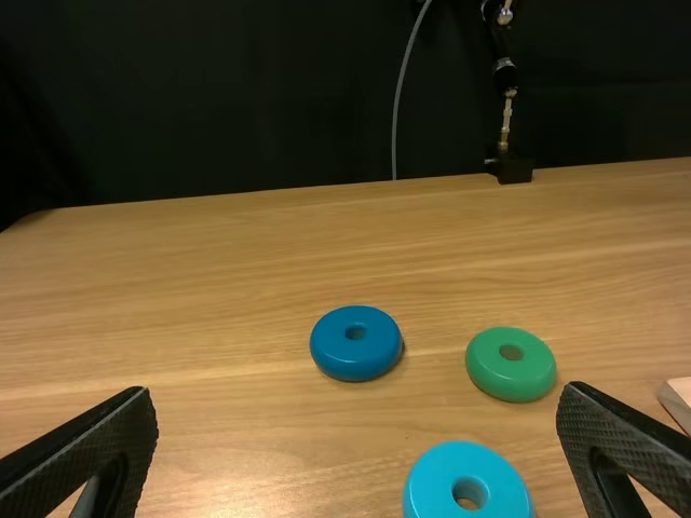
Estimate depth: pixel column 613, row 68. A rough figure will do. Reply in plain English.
The camera sees pixel column 613, row 68 at a depth of 67 centimetres.

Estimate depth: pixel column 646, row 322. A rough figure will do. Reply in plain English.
The camera sees pixel column 646, row 322 at a depth of 33 centimetres.

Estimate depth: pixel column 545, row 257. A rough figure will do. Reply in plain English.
The camera sees pixel column 545, row 257 at a depth of 42 centimetres.

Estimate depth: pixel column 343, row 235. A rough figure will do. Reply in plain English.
The camera sees pixel column 343, row 235 at a depth of 48 centimetres.

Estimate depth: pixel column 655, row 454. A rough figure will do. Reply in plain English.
The camera sees pixel column 655, row 454 at a depth of 6 centimetres.

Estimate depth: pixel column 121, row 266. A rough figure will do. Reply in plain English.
The camera sees pixel column 121, row 266 at a depth of 44 centimetres.

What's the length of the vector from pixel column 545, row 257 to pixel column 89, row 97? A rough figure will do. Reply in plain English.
The straight-line distance between pixel column 545, row 257 and pixel column 89, row 97 is 64 centimetres.

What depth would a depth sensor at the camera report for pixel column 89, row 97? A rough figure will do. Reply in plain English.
From the viewpoint of this photo, pixel column 89, row 97 is 60 centimetres away.

